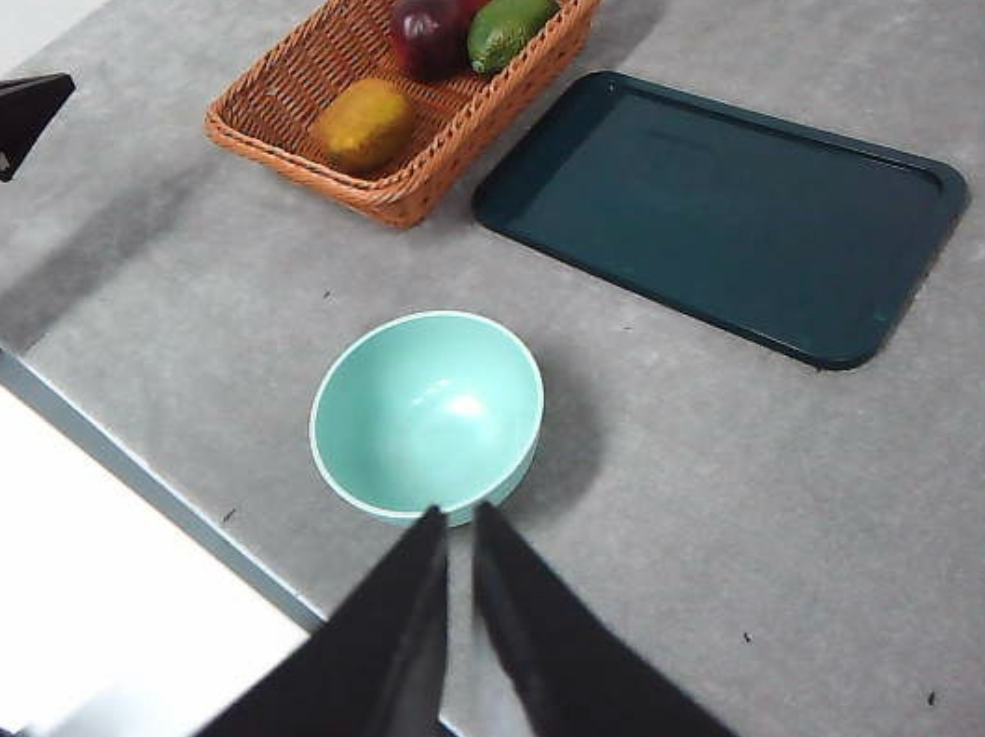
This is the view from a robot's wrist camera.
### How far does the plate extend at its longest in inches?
10.6

